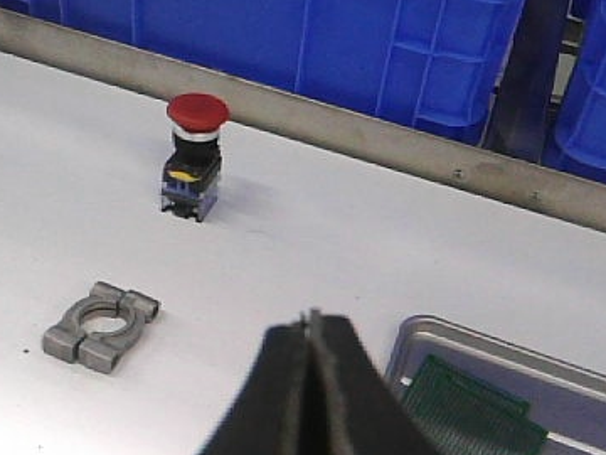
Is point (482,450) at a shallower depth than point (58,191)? Yep.
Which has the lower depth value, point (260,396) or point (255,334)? Weighing point (260,396) against point (255,334) for camera distance, the nearer is point (260,396).
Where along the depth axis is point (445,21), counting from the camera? The distance between the lens and point (445,21) is 20.5 in.
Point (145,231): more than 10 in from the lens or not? Yep.
